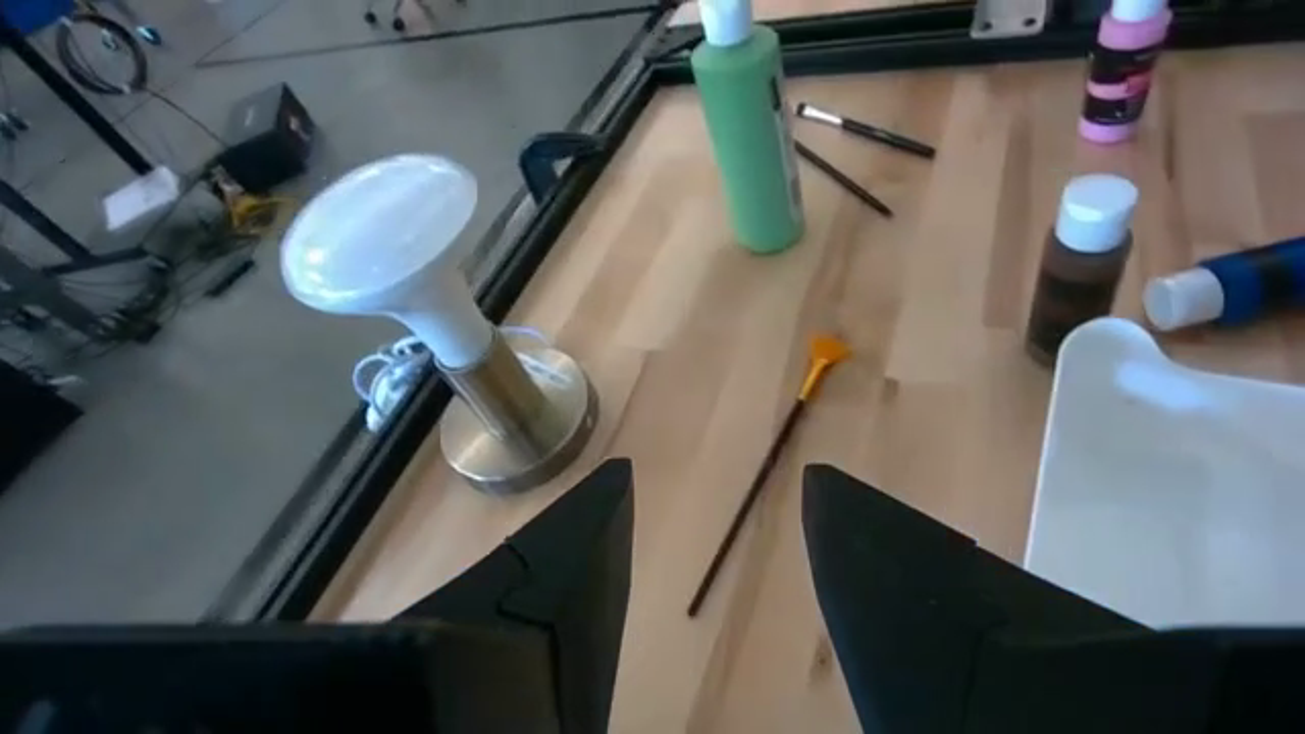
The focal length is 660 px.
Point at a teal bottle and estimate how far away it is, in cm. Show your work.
Pixel: (737, 58)
Edges: (709, 130), (786, 119)
Size in pixels = √((786 − 709)² + (130 − 119)²) = 78 px
Physical size ≈ 4.5 cm
Distance from the camera = focal length × physical size / size in pixels = 660 × 4.5 / 78 = 38.1 cm
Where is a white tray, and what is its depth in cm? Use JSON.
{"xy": [1167, 533], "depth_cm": 27.1}
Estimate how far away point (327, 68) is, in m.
3.401
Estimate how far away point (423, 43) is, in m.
3.239
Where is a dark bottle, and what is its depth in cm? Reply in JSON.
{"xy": [1089, 241], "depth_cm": 27.8}
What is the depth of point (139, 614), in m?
1.511
